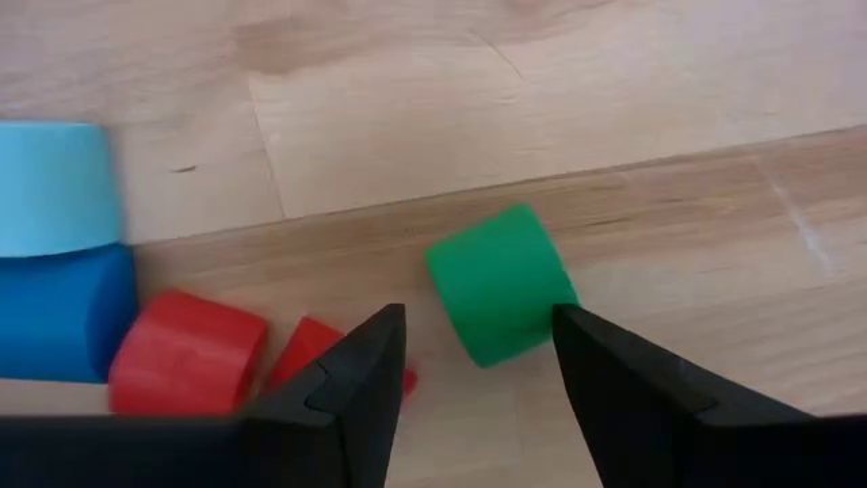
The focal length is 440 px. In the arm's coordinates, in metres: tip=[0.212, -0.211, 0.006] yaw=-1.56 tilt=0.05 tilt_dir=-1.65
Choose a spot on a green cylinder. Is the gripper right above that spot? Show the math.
Green cylinder: at (500, 283)
Spot straight below the gripper: (477, 324)
Gap right in the picture ≈ 0.005 m
Gap up in the picture ≈ 0.012 m
Picture right, in the arm's axes = (cos(yaw), sin(yaw)) = (cos(-1.56), sin(-1.56)) = (0.011, -1.000)
Picture up, in the arm's axes = (-sin(yaw), cos(yaw)) = (1.000, 0.011)
Move = gap right * picture right + gap up * picture up = 0.005 * (0.011, -1.000) + 0.012 * (1.000, 0.011) = (0.012, -0.005) m
Goal = tip + move = (0.212, -0.211) + (0.012, -0.005) = (0.224, -0.216) m
Distance to move = sqrt(0.012^2 + (-0.005)^2) = 0.013 m
Lined up (within 0.02 m)? 0.013 < 0.02, so yes
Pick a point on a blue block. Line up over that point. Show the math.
Blue block: at (61, 311)
Spot straight below the gripper: (477, 324)
Gap right in the picture ≈ -0.097 m
Gap up in the picture ≈ 0.008 m
Picture right, in the arm's axes = (cos(yaw), sin(yaw)) = (cos(-1.56), sin(-1.56)) = (0.011, -1.000)
Picture up, in the arm's axes = (-sin(yaw), cos(yaw)) = (1.000, 0.011)
Move = gap right * picture right + gap up * picture up = -0.097 * (0.011, -1.000) + 0.008 * (1.000, 0.011) = (0.007, 0.097) m
Goal = tip + move = (0.212, -0.211) + (0.007, 0.097) = (0.219, -0.114) m
Distance to move = sqrt(0.007^2 + 0.097^2) = 0.097 m
Lined up before the move (within 0.02 m)? 0.097 >= 0.02, so no
